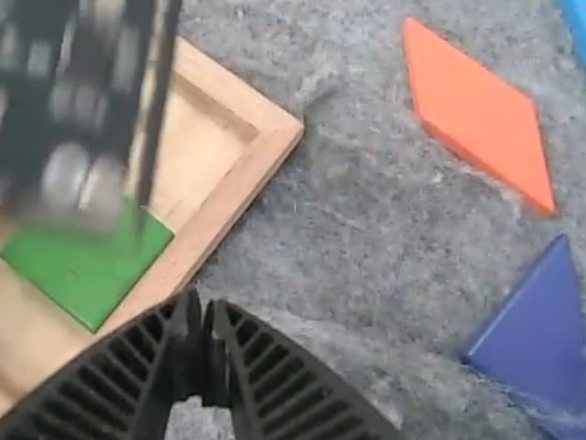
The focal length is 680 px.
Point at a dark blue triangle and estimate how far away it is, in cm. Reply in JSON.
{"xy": [530, 348], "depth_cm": 18.7}
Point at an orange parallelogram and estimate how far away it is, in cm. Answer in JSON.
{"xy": [487, 121], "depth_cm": 20.6}
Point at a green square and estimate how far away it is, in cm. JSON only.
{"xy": [83, 272], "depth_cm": 18.8}
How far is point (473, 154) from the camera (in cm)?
20.4
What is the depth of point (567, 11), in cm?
22.2
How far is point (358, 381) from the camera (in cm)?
18.9
